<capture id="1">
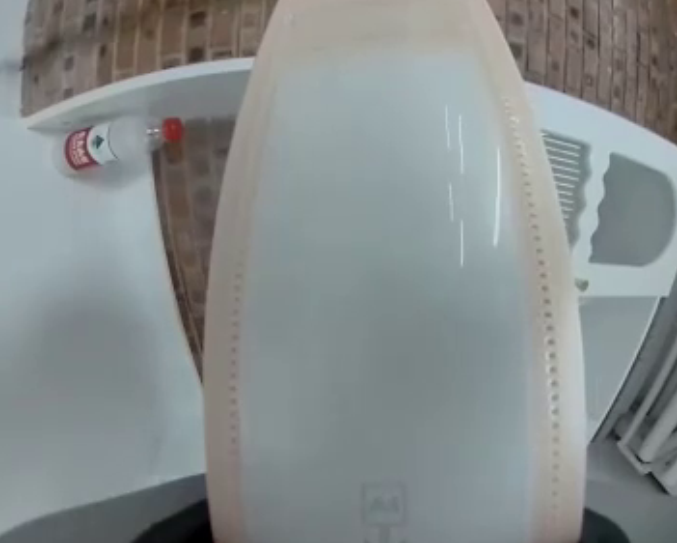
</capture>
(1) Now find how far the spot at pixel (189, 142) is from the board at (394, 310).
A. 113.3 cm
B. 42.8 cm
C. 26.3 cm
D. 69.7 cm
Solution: D.
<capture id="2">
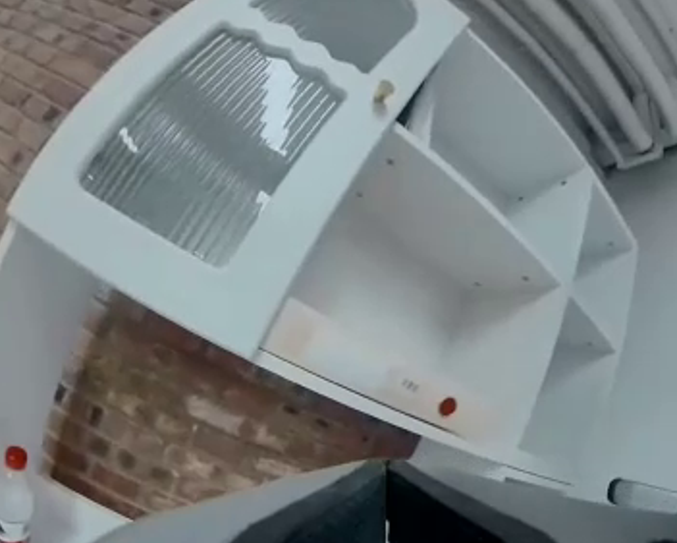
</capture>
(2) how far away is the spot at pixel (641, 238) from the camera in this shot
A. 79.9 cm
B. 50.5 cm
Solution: A.
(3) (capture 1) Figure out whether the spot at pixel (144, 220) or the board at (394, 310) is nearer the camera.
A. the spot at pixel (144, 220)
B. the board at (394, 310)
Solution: B.
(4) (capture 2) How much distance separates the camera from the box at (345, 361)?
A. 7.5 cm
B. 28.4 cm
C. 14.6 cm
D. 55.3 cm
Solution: B.
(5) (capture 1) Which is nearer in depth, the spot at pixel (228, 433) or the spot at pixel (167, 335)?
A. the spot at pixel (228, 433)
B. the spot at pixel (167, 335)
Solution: A.
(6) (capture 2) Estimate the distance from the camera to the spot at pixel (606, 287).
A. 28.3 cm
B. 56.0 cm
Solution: B.
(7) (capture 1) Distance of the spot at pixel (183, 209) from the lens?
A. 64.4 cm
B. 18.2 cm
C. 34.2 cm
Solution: A.
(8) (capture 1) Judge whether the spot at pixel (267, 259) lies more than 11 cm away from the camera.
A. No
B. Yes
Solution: A.
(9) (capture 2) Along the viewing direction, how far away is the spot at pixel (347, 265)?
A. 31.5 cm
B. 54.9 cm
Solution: B.
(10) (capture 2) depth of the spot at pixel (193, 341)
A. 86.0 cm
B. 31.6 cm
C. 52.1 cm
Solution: C.
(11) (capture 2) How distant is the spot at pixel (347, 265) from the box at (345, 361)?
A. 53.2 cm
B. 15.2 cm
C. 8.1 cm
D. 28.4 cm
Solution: D.
